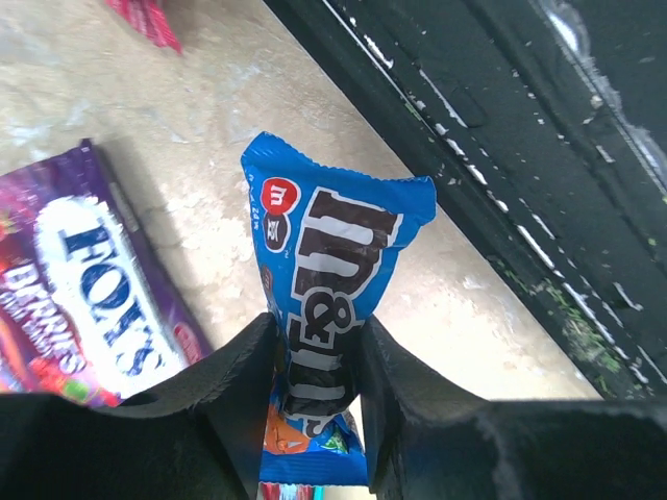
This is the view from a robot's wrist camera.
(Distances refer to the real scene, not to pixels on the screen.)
Kindly provide the distance between the spot at column 521, row 165 and the spot at column 440, row 211.
0.04 m.

Work out how far the spot at column 303, row 406 is from the spot at column 22, row 111.
0.19 m.

how far apart the spot at column 10, row 329 and the spot at column 109, row 124
0.10 m.

In this photo, does the spot at column 22, row 111 lie less than 0.1 m from the point the shot was taken from? Write 1 for yes and 0 for no.
0

What's the camera's distance to the spot at column 521, row 165?
0.18 m.

